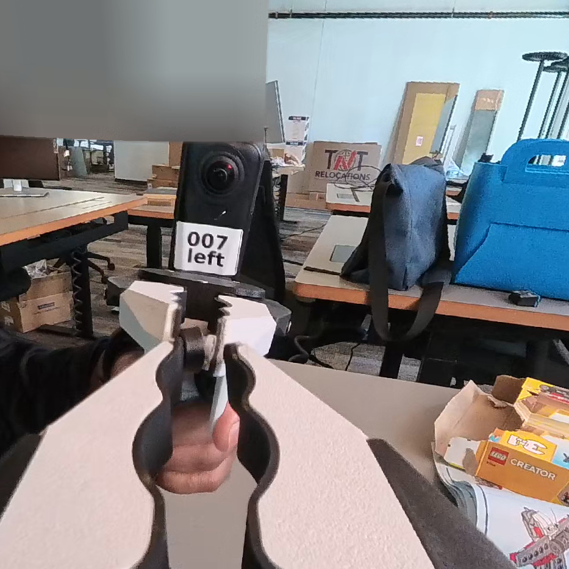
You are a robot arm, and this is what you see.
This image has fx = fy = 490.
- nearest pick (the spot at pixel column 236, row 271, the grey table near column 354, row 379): The spot at pixel column 236, row 271
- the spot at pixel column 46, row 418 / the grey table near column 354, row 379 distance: 45.6cm
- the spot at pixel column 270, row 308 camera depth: 24.4cm
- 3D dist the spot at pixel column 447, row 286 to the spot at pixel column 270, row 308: 110.1cm
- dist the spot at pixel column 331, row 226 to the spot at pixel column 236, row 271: 172.9cm
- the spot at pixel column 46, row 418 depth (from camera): 34.2cm
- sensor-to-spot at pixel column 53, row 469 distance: 7.6cm
